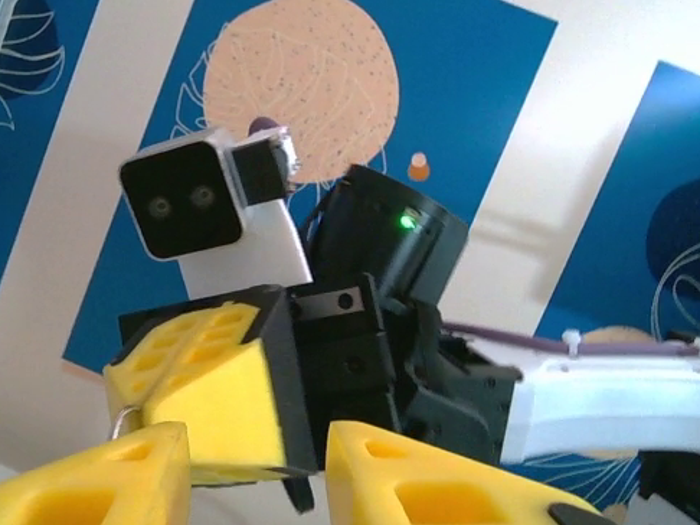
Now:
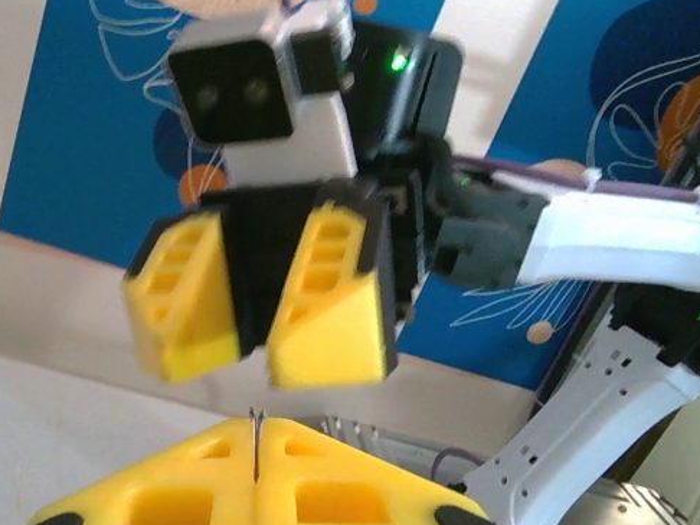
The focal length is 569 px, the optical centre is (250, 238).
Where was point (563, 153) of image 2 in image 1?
[624, 320]
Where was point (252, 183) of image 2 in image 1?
moved
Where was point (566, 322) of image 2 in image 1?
hidden
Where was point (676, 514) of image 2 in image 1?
out of view
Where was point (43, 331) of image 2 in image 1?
hidden
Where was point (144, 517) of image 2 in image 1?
on the gripper
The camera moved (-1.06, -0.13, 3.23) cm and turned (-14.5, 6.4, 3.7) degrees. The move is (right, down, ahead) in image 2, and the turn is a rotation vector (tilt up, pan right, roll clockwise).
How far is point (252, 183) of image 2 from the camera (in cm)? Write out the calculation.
In image 1: it moved, so can't triangulate
Estimated depth ~ 22.6 cm
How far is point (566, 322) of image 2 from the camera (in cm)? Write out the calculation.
In image 1: hidden, so can't triangulate
Estimated depth ~ 77.7 cm
